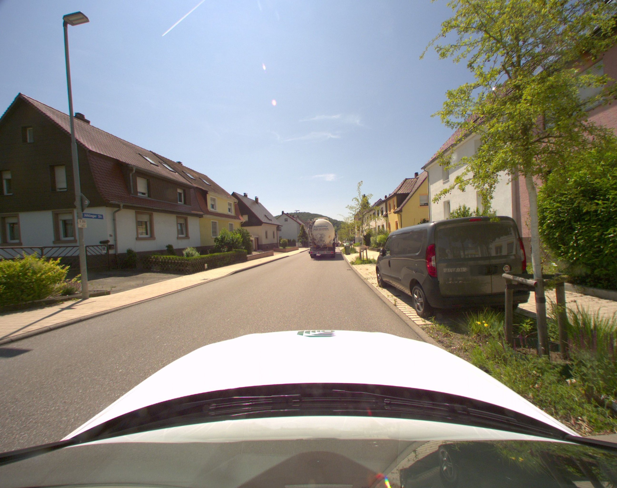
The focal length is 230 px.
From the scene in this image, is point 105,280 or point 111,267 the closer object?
point 105,280

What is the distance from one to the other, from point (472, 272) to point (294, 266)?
12.4 metres

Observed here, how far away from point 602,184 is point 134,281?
49.5ft

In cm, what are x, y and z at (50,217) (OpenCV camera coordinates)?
(-1463, -140, 1289)

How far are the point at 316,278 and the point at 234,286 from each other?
3.40 meters

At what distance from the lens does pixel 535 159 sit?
259 centimetres

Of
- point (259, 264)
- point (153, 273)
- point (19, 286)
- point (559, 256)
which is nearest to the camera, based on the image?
point (559, 256)

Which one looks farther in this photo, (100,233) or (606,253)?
(100,233)

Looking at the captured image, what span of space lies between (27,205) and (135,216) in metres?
5.20

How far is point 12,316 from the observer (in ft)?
16.8

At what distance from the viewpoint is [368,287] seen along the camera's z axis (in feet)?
25.5

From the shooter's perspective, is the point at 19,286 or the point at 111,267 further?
the point at 111,267

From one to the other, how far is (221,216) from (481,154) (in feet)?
79.2

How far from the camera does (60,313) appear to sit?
532 cm

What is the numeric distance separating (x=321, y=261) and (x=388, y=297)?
42.8 ft

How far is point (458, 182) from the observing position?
341cm

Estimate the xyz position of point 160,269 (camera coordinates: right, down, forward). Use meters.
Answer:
(-8.31, 1.45, 12.60)

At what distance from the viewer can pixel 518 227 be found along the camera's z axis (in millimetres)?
3974

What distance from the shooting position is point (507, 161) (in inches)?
90.2

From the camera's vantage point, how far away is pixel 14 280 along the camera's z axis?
5.82 metres

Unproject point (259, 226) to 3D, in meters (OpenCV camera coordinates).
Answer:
(-8.54, -2.64, 36.95)

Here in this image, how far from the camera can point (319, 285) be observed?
8.40 meters

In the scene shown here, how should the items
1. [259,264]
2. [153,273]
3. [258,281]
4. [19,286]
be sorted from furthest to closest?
1. [259,264]
2. [153,273]
3. [258,281]
4. [19,286]
